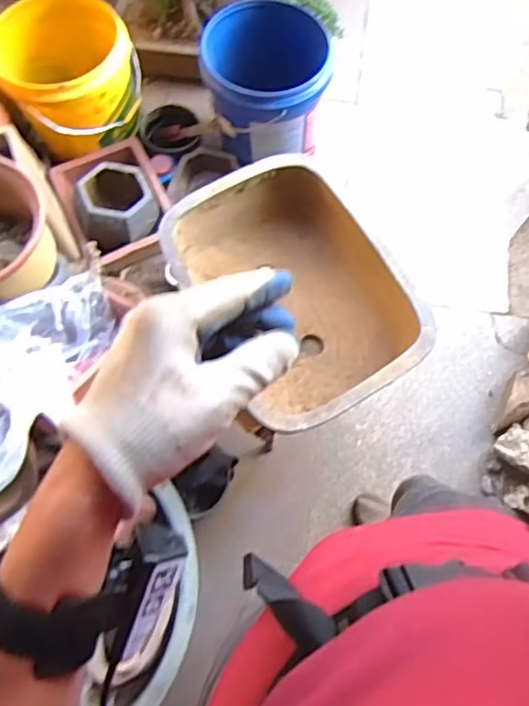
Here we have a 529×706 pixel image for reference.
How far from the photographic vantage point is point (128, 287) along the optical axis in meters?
1.303

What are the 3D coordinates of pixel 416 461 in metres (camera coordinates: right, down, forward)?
(0.350, 0.243, 1.395)

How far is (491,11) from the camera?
1.762 metres

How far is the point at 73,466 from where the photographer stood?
1.032 ft

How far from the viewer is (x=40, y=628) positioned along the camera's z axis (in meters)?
0.314

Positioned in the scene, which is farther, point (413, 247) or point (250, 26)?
point (413, 247)

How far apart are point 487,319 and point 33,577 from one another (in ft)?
4.400

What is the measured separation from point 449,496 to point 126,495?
39.5 cm

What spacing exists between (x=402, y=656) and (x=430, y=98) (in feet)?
5.546

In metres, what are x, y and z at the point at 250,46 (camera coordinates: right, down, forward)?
(-0.032, -0.688, 1.293)

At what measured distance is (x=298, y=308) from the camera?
3.812 ft

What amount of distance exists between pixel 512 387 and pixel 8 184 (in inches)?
43.55

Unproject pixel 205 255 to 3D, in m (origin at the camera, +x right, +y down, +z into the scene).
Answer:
(-0.112, -0.194, 1.179)

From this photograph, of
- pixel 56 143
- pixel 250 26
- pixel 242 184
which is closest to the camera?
pixel 242 184

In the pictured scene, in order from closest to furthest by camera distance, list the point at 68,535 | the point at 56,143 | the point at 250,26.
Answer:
the point at 68,535 < the point at 250,26 < the point at 56,143

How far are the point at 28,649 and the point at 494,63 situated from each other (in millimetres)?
1901

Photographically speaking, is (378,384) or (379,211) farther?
(379,211)

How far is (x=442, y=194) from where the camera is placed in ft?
5.065

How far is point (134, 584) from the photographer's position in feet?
1.178

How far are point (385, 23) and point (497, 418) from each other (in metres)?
1.229

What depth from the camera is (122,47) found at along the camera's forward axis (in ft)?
4.375

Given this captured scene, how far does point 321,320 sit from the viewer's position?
1168 millimetres

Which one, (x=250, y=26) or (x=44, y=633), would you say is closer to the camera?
(x=44, y=633)
